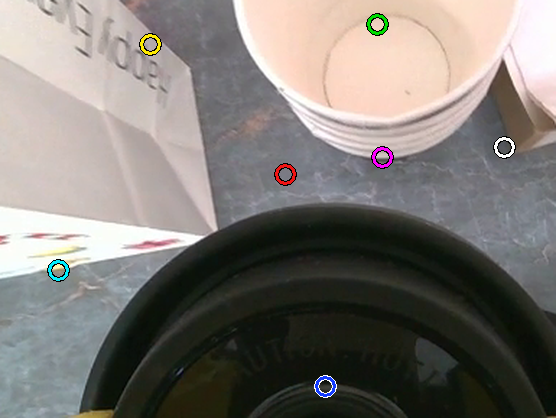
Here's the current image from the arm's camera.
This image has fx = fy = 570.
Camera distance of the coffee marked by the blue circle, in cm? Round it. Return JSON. {"result_cm": 8}
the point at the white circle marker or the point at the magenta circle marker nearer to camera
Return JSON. {"result": "point at the magenta circle marker"}
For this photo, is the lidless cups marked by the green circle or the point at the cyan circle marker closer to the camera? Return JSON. {"result": "lidless cups marked by the green circle"}
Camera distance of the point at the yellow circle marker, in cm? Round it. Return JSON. {"result_cm": 31}
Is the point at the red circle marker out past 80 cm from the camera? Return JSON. {"result": false}
